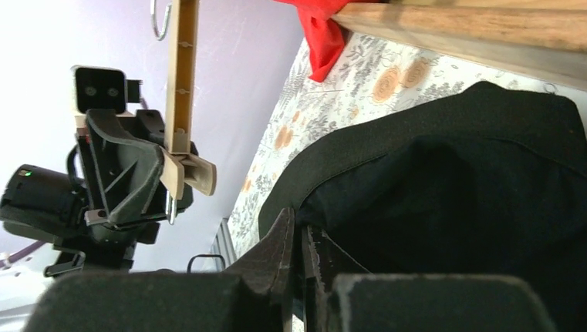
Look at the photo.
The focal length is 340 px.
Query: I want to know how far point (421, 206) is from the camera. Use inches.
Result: ~5.4 in
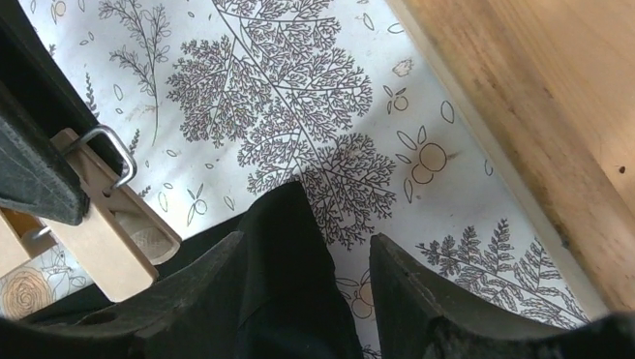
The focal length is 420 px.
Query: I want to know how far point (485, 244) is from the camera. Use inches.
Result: ~6.2 in
